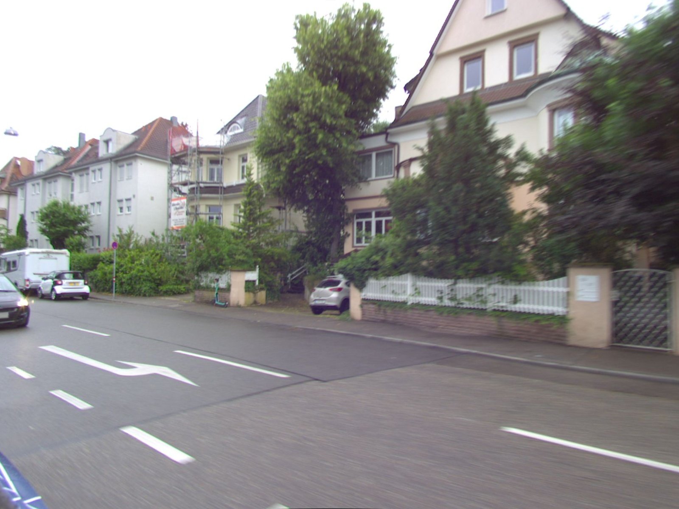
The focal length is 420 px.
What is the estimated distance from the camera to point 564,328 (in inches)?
372

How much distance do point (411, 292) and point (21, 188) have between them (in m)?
50.7

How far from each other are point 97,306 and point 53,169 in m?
32.1

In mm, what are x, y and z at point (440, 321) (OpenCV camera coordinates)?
(2818, 1822, 11851)

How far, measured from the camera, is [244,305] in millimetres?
18844

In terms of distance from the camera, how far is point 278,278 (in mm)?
24710

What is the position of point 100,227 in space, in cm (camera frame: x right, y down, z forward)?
(-2028, -219, 3571)

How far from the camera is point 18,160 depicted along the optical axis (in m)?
57.3

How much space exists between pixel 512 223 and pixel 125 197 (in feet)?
107

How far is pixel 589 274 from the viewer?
9.24m

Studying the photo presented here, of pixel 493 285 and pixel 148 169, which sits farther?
pixel 148 169

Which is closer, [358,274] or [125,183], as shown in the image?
[358,274]

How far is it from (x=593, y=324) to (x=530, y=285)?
1505 millimetres

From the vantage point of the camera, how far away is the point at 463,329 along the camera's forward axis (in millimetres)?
11322

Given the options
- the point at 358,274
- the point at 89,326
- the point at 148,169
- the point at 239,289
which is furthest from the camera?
the point at 148,169

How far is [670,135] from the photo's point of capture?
297 inches

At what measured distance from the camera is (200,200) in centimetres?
2888

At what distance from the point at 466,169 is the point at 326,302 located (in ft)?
24.3

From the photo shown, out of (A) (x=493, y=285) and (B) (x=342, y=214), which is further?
(B) (x=342, y=214)

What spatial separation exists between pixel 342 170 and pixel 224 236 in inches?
242

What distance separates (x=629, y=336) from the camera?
32.7 feet

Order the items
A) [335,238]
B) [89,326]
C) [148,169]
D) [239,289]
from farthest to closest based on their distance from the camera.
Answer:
[148,169], [335,238], [239,289], [89,326]

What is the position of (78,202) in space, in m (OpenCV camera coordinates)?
(-24.02, -4.64, 38.67)
